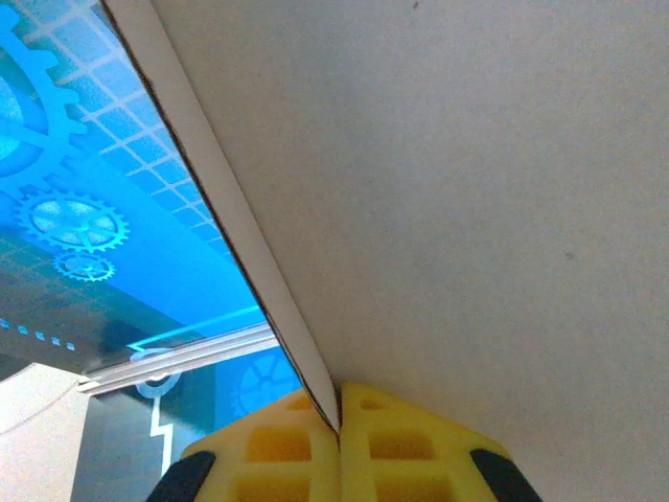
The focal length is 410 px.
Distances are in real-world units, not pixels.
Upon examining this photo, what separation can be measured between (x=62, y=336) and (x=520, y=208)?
90.0cm

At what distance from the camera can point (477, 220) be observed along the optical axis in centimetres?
7.6

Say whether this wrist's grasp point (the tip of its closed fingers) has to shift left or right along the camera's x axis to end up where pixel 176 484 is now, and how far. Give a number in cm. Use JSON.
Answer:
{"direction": "left", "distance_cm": 2.3}

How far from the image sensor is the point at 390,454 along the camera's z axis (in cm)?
7.1

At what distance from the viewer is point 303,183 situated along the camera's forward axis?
0.241ft

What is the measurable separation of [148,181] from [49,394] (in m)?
0.798

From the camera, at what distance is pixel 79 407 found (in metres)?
0.918

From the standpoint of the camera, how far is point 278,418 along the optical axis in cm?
7.4

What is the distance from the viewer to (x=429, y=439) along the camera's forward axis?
0.068 meters

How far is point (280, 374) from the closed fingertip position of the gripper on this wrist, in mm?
721

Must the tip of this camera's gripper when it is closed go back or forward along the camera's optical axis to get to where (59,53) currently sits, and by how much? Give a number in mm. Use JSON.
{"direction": "forward", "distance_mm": 245}

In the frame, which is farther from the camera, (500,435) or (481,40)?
(500,435)

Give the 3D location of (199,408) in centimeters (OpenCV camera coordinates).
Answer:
(-27.2, 30.4, 80.9)

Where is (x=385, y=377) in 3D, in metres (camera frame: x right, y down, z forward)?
(0.011, 0.026, 0.088)

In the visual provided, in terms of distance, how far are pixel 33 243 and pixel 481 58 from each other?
630mm

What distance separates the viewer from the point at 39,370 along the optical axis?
0.994m

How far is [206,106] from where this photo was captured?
68mm

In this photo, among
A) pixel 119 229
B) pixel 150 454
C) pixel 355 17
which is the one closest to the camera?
pixel 355 17

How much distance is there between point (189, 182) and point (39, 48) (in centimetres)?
18.4

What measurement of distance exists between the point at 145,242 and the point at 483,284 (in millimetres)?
563

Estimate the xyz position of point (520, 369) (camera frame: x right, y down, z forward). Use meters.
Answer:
(0.040, 0.025, 0.088)

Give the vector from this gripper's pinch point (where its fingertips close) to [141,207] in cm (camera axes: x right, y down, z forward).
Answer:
(-24.2, -9.3, 41.1)

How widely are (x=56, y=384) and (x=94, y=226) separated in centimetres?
67.2

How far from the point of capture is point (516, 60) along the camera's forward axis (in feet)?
0.210

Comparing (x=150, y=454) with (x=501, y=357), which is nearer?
(x=501, y=357)

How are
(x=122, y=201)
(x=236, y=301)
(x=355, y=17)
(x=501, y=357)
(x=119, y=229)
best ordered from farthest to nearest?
(x=236, y=301) → (x=119, y=229) → (x=122, y=201) → (x=501, y=357) → (x=355, y=17)

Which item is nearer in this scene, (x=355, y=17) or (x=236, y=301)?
(x=355, y=17)
